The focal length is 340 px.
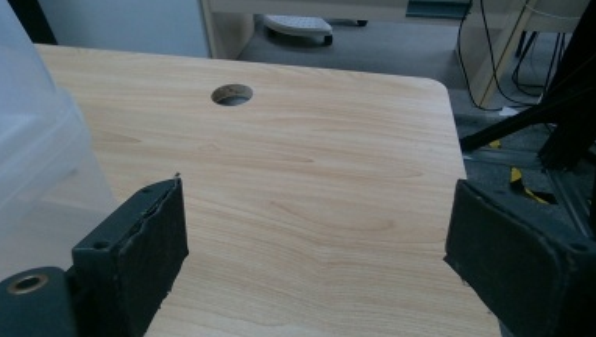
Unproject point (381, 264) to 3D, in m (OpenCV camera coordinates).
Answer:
(0.059, 0.068, 0.239)

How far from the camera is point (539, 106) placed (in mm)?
1048

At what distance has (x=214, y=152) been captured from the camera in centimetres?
32.7

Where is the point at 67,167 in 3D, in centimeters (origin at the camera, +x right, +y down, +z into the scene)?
(-12.6, 0.0, 18.0)

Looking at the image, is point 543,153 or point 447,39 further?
point 447,39

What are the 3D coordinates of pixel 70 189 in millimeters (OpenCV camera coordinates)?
(-131, 12, 189)

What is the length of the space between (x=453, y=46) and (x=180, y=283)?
198.9cm

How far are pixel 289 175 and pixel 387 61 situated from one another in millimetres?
1575

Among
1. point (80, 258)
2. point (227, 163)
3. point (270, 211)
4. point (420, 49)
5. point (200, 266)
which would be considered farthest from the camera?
point (420, 49)

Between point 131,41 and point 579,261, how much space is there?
1.77m

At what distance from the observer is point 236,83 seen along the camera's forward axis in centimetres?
42.3

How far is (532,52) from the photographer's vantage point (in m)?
1.52

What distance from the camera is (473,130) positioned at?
1314 mm

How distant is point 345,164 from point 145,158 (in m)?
0.19

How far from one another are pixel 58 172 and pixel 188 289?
0.353 feet

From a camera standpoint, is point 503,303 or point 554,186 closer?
point 503,303

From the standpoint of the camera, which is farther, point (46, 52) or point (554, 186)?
point (554, 186)

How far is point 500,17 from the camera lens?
1.21m

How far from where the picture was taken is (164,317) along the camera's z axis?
0.21 m

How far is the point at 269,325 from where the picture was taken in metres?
0.21

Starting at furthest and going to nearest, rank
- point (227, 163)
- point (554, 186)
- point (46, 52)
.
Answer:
point (554, 186) > point (46, 52) > point (227, 163)

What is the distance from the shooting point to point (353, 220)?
0.879ft

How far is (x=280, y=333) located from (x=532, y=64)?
1.73 meters
